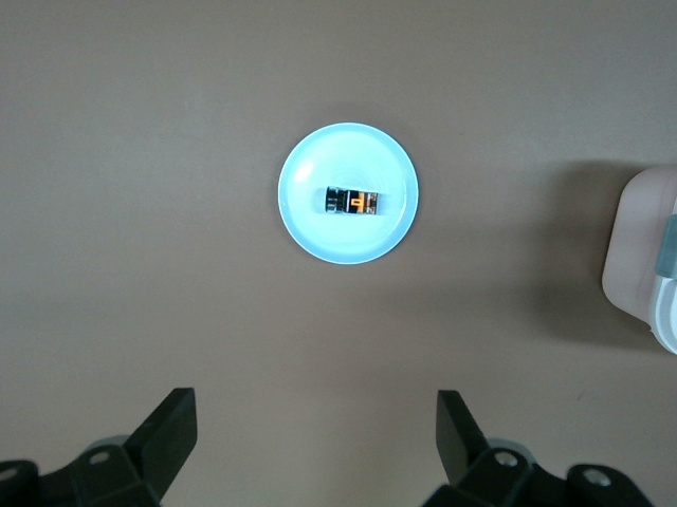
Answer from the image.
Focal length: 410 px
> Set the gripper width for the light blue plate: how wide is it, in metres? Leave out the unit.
0.186
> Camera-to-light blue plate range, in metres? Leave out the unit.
0.548
